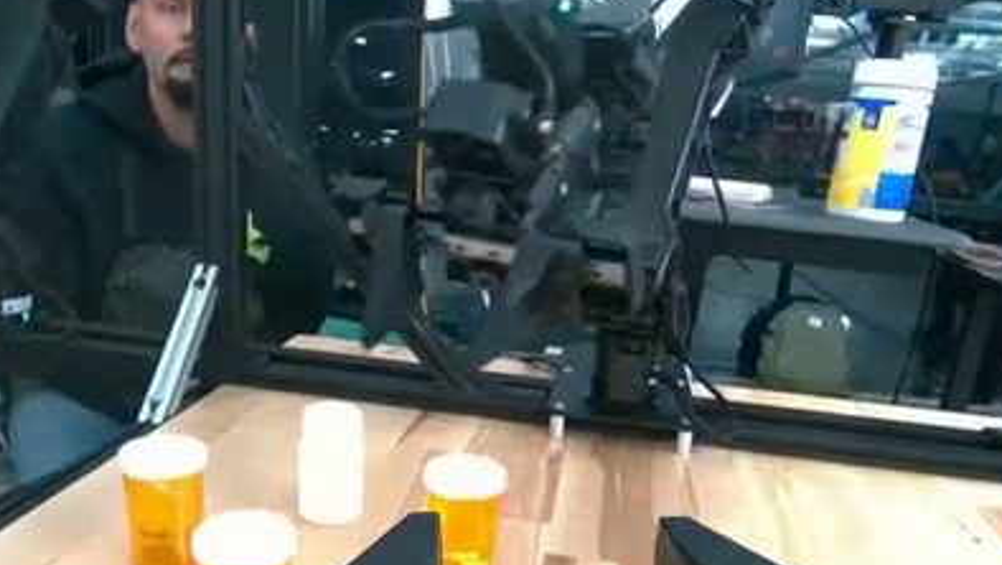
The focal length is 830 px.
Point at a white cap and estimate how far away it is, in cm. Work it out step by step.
Position in the image: (245, 540)
Edges: (192, 542), (296, 542)
Apparent span = 296 − 192 = 104 px
Real span ≈ 4.5 cm
Depth = focal length × real span ÷ apparent span = 830 × 4.5 ÷ 104 = 35.9 cm
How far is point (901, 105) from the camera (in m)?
1.125
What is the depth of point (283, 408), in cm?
71.1
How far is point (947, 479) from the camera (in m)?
0.666
